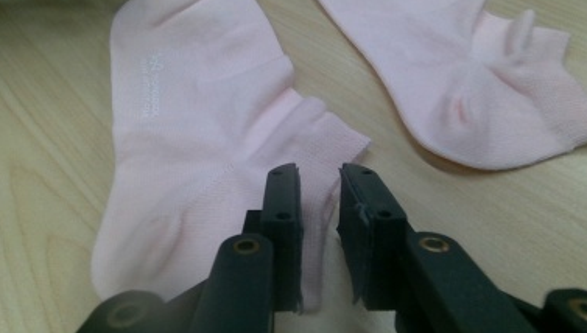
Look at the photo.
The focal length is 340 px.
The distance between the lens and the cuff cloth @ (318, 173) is 11.3 centimetres.
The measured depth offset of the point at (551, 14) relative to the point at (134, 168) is 5.8 centimetres.
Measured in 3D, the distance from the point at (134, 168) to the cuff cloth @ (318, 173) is 6.6 centimetres.
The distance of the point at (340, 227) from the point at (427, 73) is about 9.8 centimetres.
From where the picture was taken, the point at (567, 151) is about 12.9 centimetres away.
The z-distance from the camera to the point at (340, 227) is 9.3 centimetres.
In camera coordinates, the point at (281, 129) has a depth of 13.3 centimetres.
